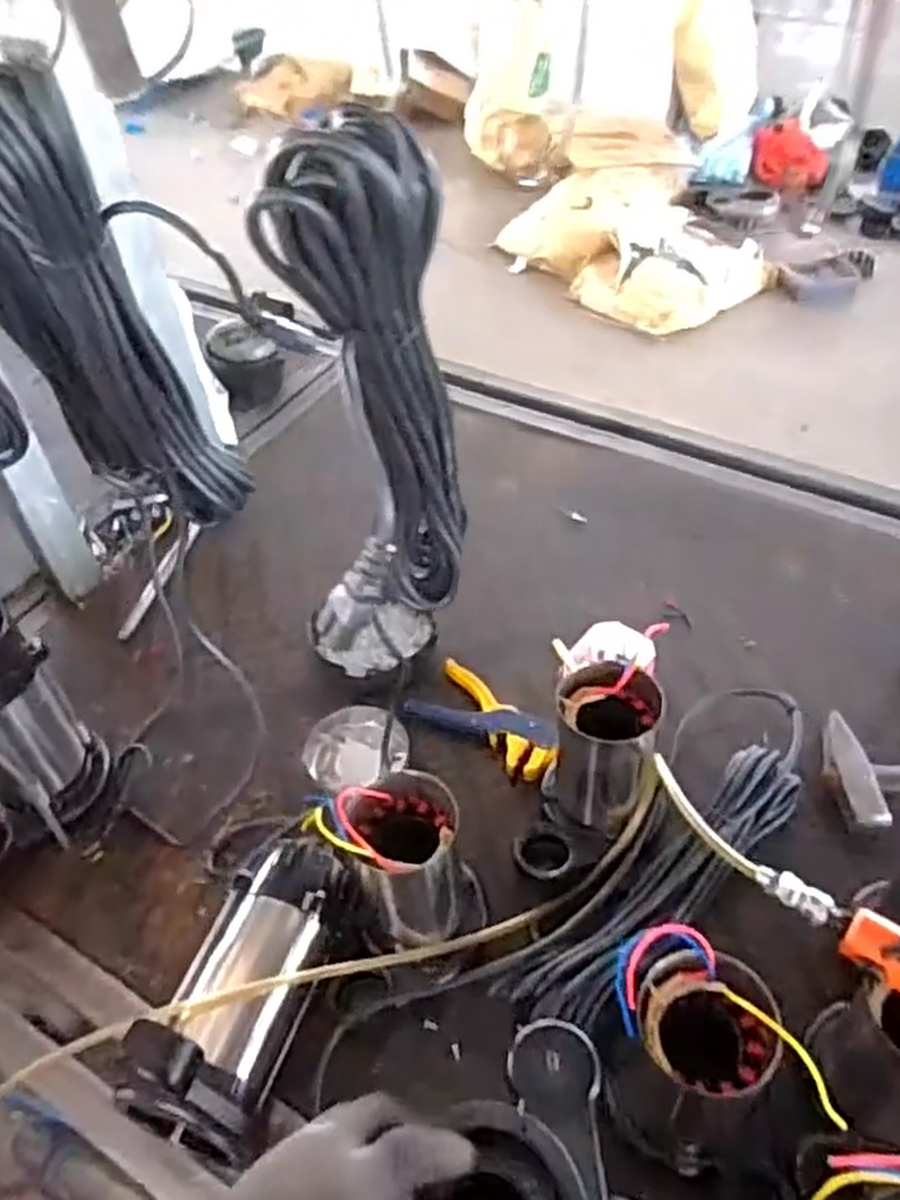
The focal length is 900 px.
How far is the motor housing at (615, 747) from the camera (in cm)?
84.2
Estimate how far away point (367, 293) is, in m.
0.488
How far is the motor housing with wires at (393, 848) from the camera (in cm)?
76.6
